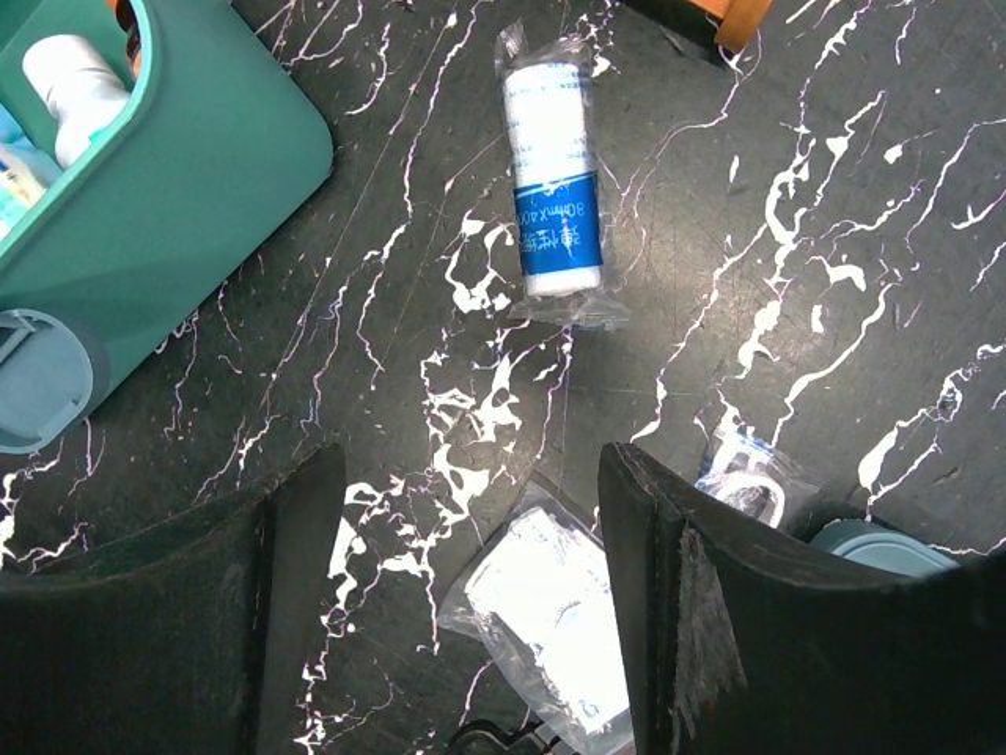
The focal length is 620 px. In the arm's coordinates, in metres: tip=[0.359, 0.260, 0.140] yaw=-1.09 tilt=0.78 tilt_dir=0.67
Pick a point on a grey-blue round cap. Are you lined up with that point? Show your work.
Grey-blue round cap: at (38, 378)
Going straight down, the gripper lands at: (528, 390)
Error right in the picture ≈ -0.134 m
Error up in the picture ≈ 0.013 m
Picture right, in the arm's axes = (cos(yaw), sin(yaw)) = (cos(-1.09), sin(-1.09)) = (0.462, -0.887)
Picture up, in the arm's axes = (-sin(yaw), cos(yaw)) = (0.887, 0.462)
Move = error right · picture right + error up · picture up = -0.134 · (0.462, -0.887) + 0.013 · (0.887, 0.462) = (-0.050, 0.125) m
New position = tip + move = (0.359, 0.260) + (-0.050, 0.125) = (0.309, 0.385) m
Length of the move = √((-0.050)² + 0.125²) = 0.135 m
Lined up (within 0.02 m)? 0.135 ≥ 0.02, so no
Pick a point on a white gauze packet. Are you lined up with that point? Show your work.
White gauze packet: at (550, 615)
Going straight down, the gripper lands at: (528, 390)
Error right in the picture ≈ 0.013 m
Error up in the picture ≈ -0.095 m
Picture right, in the arm's axes = (cos(yaw), sin(yaw)) = (cos(-1.09), sin(-1.09)) = (0.462, -0.887)
Picture up, in the arm's axes = (-sin(yaw), cos(yaw)) = (0.887, 0.462)
Move = error right · picture right + error up · picture up = 0.013 · (0.462, -0.887) + (-0.095) · (0.887, 0.462) = (-0.078, -0.055) m
New position = tip + move = (0.359, 0.260) + (-0.078, -0.055) = (0.281, 0.205) m
Length of the move = √((-0.078)² + (-0.055)²) = 0.095 m
Lined up (within 0.02 m)? 0.095 ≥ 0.02, so no
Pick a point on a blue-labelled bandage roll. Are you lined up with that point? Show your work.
Blue-labelled bandage roll: at (550, 175)
Going straight down, the gripper lands at: (528, 390)
Error right in the picture ≈ 0.011 m
Error up in the picture ≈ 0.083 m
Picture right, in the arm's axes = (cos(yaw), sin(yaw)) = (cos(-1.09), sin(-1.09)) = (0.462, -0.887)
Picture up, in the arm's axes = (-sin(yaw), cos(yaw)) = (0.887, 0.462)
Move = error right · picture right + error up · picture up = 0.011 · (0.462, -0.887) + 0.083 · (0.887, 0.462) = (0.079, 0.029) m
New position = tip + move = (0.359, 0.260) + (0.079, 0.029) = (0.438, 0.289) m
Length of the move = √(0.079² + 0.029²) = 0.084 m
Lined up (within 0.02 m)? 0.084 ≥ 0.02, so no
